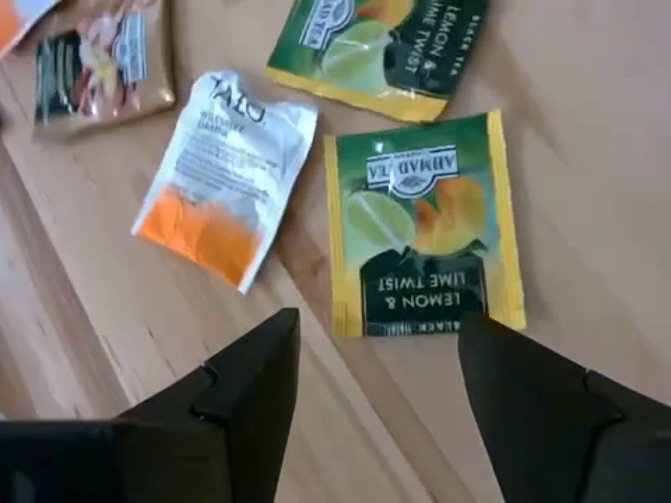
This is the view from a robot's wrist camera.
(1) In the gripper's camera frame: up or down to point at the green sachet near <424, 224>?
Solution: up
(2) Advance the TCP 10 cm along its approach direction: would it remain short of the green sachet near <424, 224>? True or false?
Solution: false
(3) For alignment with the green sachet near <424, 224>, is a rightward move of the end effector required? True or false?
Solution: true
